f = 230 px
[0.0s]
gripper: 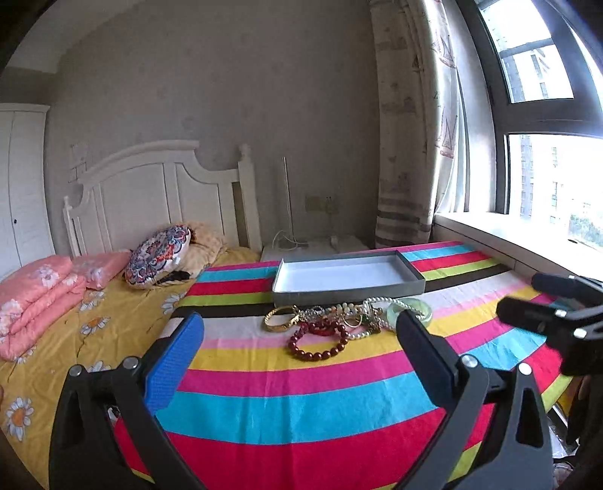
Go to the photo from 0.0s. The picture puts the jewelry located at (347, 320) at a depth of 35.3 centimetres.
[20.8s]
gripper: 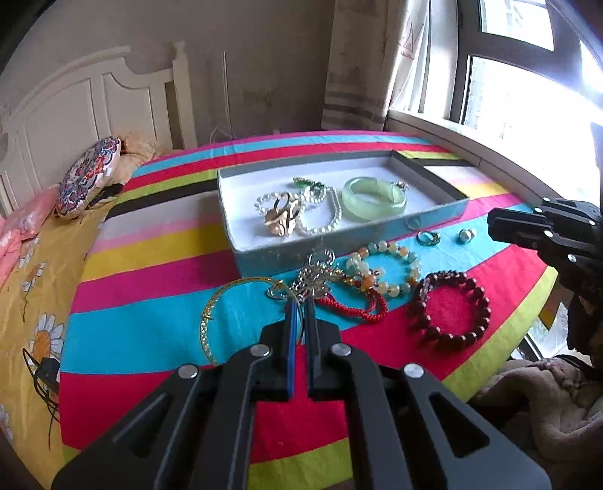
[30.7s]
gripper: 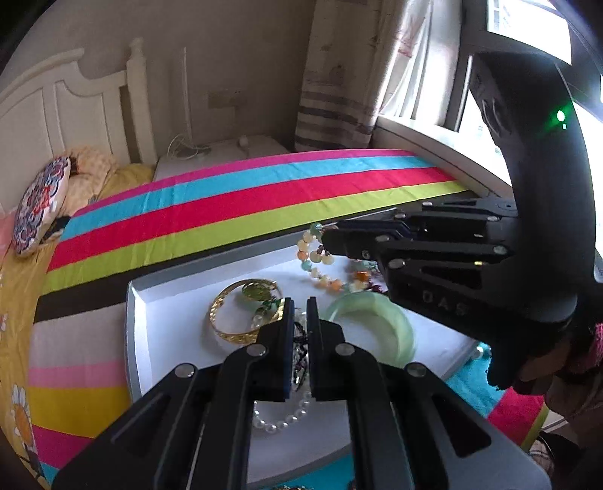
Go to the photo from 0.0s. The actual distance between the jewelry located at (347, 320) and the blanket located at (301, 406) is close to 16.8 centimetres.
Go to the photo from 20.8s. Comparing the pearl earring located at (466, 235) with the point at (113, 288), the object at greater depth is the pearl earring located at (466, 235).
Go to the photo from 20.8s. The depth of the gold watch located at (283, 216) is 21.0 centimetres.
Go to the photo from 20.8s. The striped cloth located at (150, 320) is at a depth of 14.6 centimetres.
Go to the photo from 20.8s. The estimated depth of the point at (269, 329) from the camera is 9.7 centimetres.
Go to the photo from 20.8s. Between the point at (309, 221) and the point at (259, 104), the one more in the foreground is the point at (309, 221).
